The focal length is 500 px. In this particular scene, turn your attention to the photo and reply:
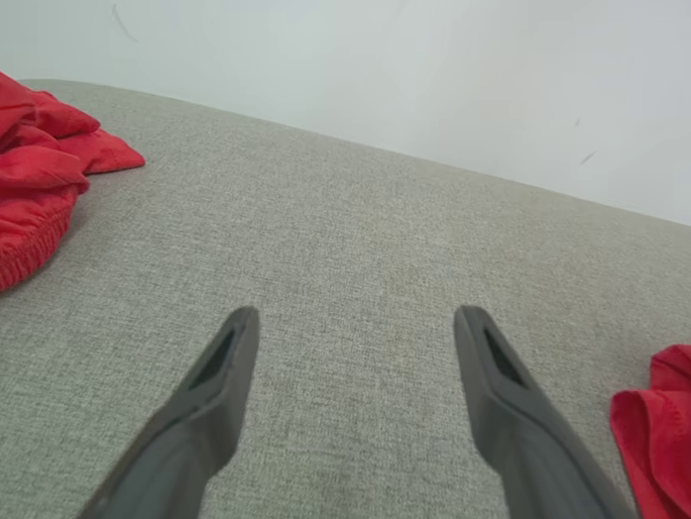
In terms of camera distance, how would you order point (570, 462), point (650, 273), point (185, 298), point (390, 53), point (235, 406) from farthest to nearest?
point (390, 53), point (650, 273), point (185, 298), point (235, 406), point (570, 462)

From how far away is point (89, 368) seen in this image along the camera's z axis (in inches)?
6.81

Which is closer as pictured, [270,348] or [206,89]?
[270,348]

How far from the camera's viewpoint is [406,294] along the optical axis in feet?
0.78

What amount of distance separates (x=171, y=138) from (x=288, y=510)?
0.860 ft

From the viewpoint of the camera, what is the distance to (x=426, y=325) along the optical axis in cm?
22.2

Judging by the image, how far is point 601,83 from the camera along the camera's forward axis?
536 millimetres

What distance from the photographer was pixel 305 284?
0.23 m

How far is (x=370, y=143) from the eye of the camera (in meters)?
0.58

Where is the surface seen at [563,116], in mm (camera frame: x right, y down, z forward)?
(246, -162, 556)

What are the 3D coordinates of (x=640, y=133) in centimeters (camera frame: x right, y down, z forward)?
(33.8, -14.5, 56.0)

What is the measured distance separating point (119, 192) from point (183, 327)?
0.11m

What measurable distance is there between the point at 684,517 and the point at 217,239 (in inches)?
8.77

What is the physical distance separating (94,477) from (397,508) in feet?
0.31

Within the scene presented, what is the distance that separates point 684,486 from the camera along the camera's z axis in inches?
6.82

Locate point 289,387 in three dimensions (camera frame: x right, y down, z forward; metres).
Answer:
(-0.021, 0.048, 0.182)

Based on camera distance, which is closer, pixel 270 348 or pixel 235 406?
pixel 235 406

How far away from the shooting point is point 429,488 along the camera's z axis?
164mm

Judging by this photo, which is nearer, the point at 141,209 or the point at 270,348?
the point at 270,348

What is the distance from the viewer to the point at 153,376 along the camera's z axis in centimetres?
17.6

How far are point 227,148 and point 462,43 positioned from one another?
0.32 metres

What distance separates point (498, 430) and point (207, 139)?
31.6cm

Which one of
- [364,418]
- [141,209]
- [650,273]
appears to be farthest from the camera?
[650,273]
